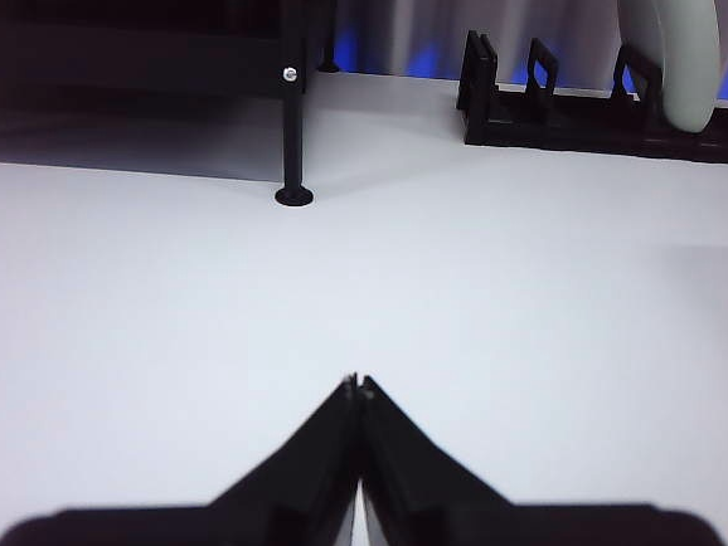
* **point <306, 107> camera range:** 586 mm
* **point <483, 49> camera distance:** 525 mm
* **closer to camera (point <637, 253> vs point <496, 171>):** point <637, 253>
* **more distant of point <617, 250> / point <489, 155>:** point <489, 155>
* **3D distance between point <617, 250> and point <145, 224>:** 313 mm
* **camera-to-point <145, 224> distance:** 375 mm
